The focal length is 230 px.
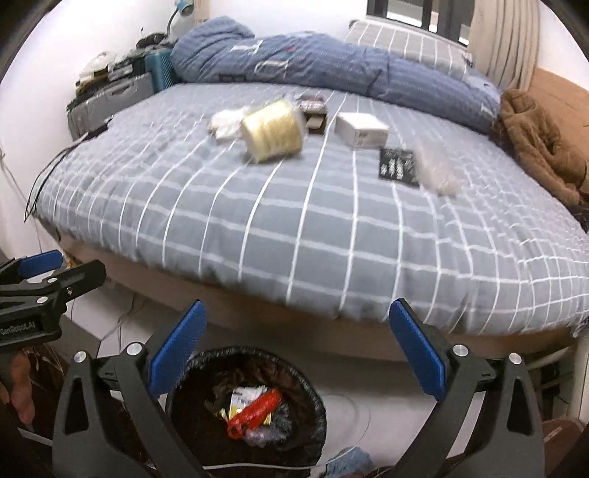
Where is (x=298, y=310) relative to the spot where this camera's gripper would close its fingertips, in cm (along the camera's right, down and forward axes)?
(-0.3, 3.2, 8.5)

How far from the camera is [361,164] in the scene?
0.303 meters

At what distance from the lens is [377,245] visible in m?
0.204

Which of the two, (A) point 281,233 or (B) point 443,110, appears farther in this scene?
(B) point 443,110

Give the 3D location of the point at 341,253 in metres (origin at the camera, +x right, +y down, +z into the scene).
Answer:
(0.036, 0.013, 0.200)

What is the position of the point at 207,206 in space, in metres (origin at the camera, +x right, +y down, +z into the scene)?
(-0.098, -0.035, 0.225)

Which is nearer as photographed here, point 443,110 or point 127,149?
point 127,149

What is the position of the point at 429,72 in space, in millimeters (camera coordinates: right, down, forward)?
(521, -673, 615)

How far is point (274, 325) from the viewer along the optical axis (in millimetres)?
316

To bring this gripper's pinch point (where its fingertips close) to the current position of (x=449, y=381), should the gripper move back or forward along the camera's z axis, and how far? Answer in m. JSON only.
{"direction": "back", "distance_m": 0.078}

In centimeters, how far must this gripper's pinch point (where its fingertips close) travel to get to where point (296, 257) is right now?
7.6

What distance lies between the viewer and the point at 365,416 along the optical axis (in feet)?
1.512

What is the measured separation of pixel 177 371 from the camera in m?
0.069

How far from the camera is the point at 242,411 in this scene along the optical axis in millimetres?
438

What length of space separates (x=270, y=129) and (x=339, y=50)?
72.9cm

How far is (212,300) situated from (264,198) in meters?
0.177

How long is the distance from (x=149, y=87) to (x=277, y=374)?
4.319 ft

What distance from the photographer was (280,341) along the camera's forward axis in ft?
1.218

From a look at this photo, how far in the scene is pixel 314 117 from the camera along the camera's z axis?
343 millimetres

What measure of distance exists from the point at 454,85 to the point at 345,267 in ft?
3.233

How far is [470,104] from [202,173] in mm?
1037

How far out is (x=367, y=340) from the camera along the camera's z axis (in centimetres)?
29.8

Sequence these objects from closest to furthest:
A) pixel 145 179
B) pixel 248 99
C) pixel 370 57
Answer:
pixel 145 179 → pixel 248 99 → pixel 370 57

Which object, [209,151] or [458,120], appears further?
[458,120]

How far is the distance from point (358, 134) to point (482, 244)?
0.803 feet

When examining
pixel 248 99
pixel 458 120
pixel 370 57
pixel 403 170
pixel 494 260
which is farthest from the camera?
pixel 458 120

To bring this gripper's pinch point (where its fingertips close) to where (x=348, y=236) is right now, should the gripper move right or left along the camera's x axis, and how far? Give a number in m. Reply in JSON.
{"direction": "right", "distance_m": 0.043}
